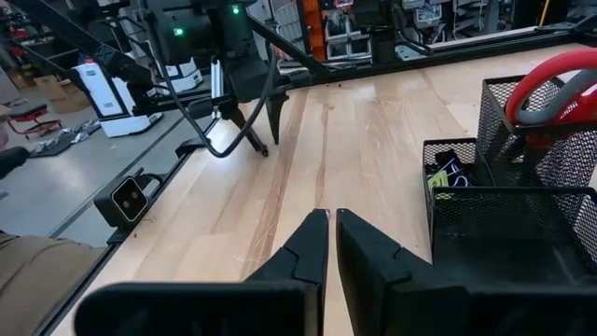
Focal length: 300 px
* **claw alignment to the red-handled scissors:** 13.0 centimetres to the right; 5.4 centimetres up
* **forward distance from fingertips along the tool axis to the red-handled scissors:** 6.6 centimetres
